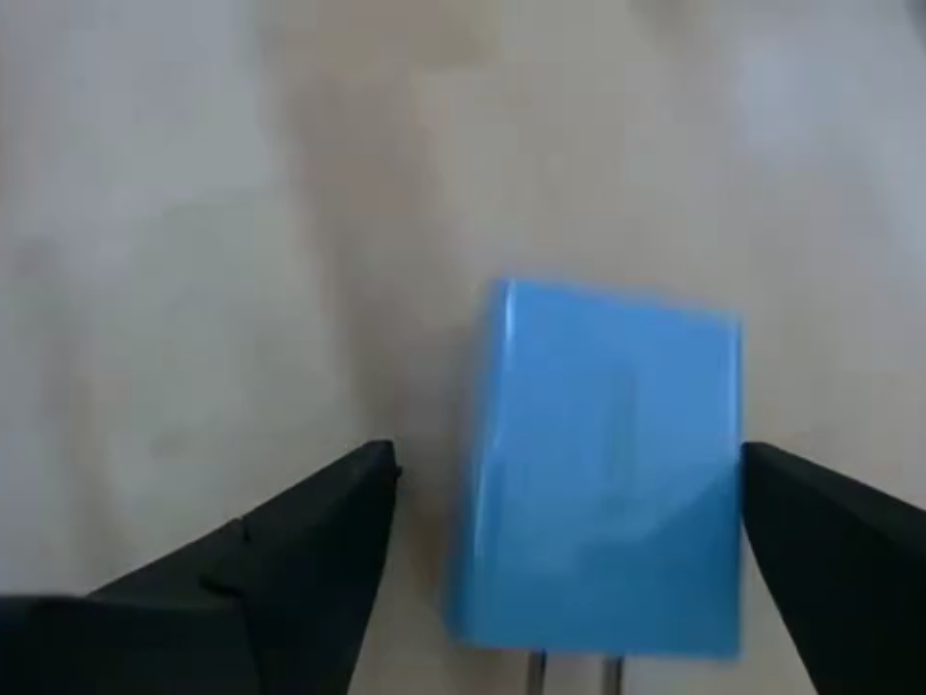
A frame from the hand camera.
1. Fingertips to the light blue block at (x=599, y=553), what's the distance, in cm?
2.3
